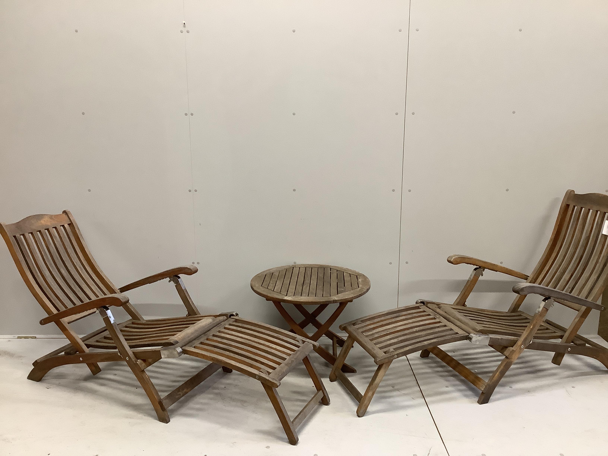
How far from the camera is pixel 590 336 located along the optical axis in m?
3.27

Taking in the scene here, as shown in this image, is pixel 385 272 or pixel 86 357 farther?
pixel 385 272

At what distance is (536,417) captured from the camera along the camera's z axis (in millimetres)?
2324

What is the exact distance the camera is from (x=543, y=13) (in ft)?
9.62

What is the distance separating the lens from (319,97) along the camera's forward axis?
304 centimetres

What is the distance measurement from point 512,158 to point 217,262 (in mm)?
2368

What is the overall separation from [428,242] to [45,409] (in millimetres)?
2741

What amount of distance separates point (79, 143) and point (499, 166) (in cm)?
316

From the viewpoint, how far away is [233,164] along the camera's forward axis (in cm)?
312

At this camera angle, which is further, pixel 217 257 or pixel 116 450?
pixel 217 257

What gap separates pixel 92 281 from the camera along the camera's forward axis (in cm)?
295

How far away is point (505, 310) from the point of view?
3.30 m

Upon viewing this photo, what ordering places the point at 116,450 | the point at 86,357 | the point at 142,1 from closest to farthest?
the point at 116,450 < the point at 86,357 < the point at 142,1

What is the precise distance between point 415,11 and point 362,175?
119cm

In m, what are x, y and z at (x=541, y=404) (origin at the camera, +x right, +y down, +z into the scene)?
(1.39, 1.03, 2.45)

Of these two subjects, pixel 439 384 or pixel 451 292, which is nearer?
pixel 439 384

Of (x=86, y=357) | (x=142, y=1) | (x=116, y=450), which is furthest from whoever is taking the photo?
(x=142, y=1)

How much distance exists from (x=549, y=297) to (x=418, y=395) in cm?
96

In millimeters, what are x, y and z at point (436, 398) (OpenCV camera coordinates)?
(798, 1025, 2506)

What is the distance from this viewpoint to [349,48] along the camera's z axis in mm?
2971

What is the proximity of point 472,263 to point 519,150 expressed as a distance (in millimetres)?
935

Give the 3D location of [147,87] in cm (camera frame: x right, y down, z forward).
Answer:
(-115, -103, 305)

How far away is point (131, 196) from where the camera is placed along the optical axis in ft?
10.5
